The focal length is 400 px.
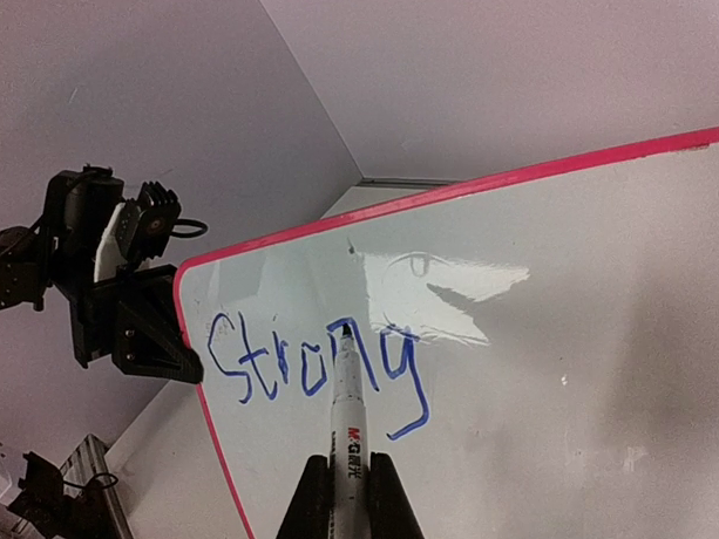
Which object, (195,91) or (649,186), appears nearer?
(649,186)

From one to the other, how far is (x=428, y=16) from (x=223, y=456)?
0.560m

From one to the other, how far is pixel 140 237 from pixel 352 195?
600 millimetres

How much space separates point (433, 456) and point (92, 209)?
30.9cm

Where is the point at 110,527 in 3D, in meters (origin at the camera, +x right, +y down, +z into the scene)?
(-0.338, 0.356, 0.402)

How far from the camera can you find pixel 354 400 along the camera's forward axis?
107mm

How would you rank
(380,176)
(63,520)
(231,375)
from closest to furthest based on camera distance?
(231,375)
(63,520)
(380,176)

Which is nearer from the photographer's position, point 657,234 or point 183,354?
point 657,234

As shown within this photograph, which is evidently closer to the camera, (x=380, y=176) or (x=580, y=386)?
(x=580, y=386)

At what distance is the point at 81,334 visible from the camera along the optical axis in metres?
0.242

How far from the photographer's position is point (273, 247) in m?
0.207

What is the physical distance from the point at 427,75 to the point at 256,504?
0.583 meters

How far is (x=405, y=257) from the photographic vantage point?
174 mm

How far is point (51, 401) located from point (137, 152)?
437 millimetres

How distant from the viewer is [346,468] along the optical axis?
8.2cm

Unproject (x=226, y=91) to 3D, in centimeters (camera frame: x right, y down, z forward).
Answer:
(-23.3, -31.3, 64.0)

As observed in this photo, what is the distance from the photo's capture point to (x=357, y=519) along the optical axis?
0.229 feet

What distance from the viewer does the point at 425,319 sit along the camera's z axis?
0.567 ft

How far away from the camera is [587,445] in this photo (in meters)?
0.143

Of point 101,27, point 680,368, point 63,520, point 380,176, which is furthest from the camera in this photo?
point 380,176

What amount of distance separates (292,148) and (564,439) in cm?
71.0

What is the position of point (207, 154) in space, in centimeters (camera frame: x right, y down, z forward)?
(-26.0, -19.7, 63.8)

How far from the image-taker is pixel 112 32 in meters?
0.481
